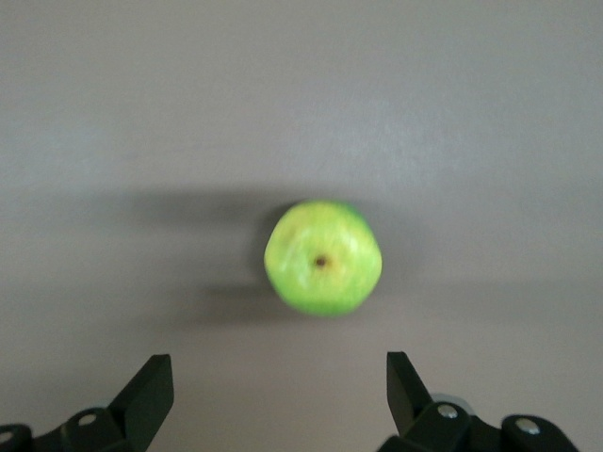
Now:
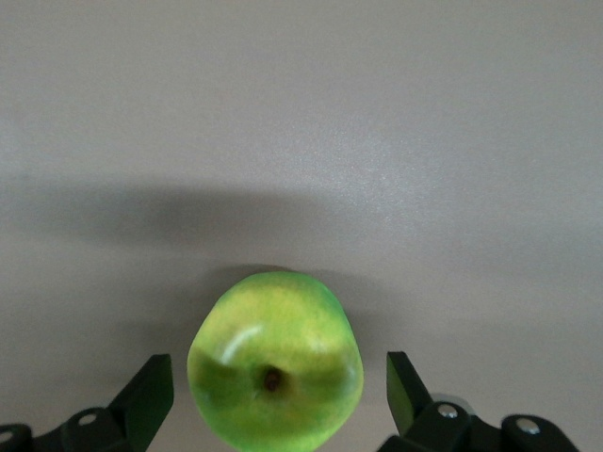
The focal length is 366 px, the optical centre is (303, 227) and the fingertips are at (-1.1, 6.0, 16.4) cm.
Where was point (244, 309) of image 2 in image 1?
[299, 216]
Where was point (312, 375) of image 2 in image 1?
[346, 255]
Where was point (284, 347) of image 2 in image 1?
[326, 238]
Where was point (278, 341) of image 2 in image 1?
[322, 234]
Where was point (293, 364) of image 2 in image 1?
[333, 249]
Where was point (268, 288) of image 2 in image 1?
[312, 203]
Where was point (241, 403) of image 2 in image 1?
[304, 274]
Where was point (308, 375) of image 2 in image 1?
[343, 255]
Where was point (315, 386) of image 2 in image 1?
[348, 262]
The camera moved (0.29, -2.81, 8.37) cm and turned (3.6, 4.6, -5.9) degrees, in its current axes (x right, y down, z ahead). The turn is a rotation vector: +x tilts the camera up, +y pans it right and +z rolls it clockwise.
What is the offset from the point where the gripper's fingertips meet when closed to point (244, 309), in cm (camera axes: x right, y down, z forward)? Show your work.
Same point in image 1: (299, 216)
Lens distortion: small
Corrected for the turn = (299, 216) rotated by (-3.6, -4.6, 5.9) degrees = (270, 237)
Shift in y = 237 - 309 = -72 px
Pixels from centre = 237 - 227 = 10 px
Depth = (focal length × move down - pixels from centre × move ahead) / shift = (366 × (-2.81) - 10 × 8.37) / (-72) = (-1028.46 - 83.7) / (-72) = -1112.16 / (-72) = 15.4 cm
Right of the camera = (x - centre x) × depth / focal length = (244 - 303) × 15.4 / 366 = -2.5 cm
Down from the camera = (y - centre y) × depth / focal length = (309 - 227) × 15.4 / 366 = 3.5 cm
Offset = (right, down, depth) - fingertips = (-2.5, 3.5, 15.4) - (-1.1, 6.0, 16.4) = (-1.4, -2.5, -1.0) cm
Would closing now pinch that exact spot? no
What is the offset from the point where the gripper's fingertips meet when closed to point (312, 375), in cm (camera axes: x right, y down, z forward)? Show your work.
Same point in image 1: (346, 255)
Lens distortion: small
Corrected for the turn = (346, 255) rotated by (-3.6, -4.6, 5.9) degrees = (312, 281)
Shift in y = 281 - 375 = -94 px
Pixels from centre = 281 - 227 = 54 px
Depth = (focal length × move down - pixels from centre × move ahead) / shift = (366 × (-2.81) - 54 × 8.37) / (-94) = (-1028.46 - 451.98) / (-94) = -1480.44 / (-94) = 15.7 cm
Right of the camera = (x - centre x) × depth / focal length = (312 - 303) × 15.7 / 366 = 0.4 cm
Down from the camera = (y - centre y) × depth / focal length = (375 - 227) × 15.7 / 366 = 6.3 cm
Offset = (right, down, depth) - fingertips = (0.4, 6.3, 15.7) - (-1.1, 6.0, 16.4) = (1.5, 0.3, -0.7) cm
Would closing now pinch that exact spot? yes
